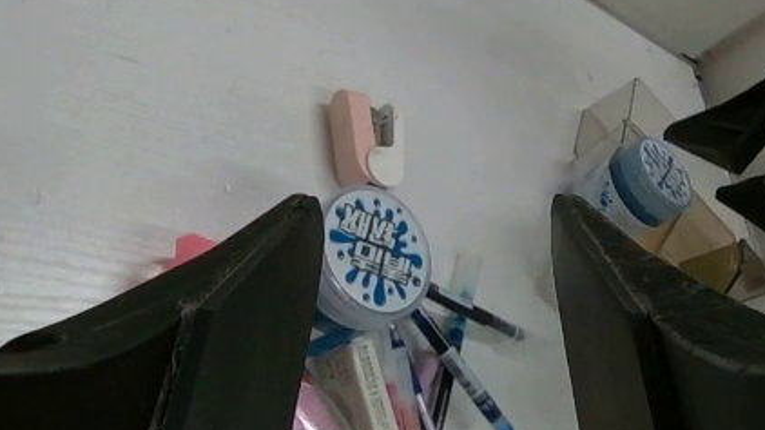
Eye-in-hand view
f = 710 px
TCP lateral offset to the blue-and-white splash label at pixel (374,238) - 33 mm left
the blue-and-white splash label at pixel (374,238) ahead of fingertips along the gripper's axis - 82 mm
